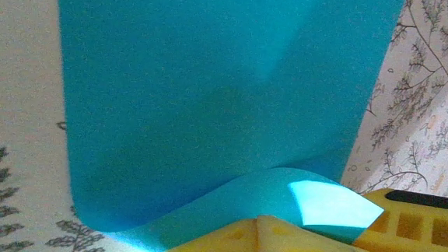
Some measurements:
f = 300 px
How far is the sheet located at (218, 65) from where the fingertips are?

Something like 0.053 m.

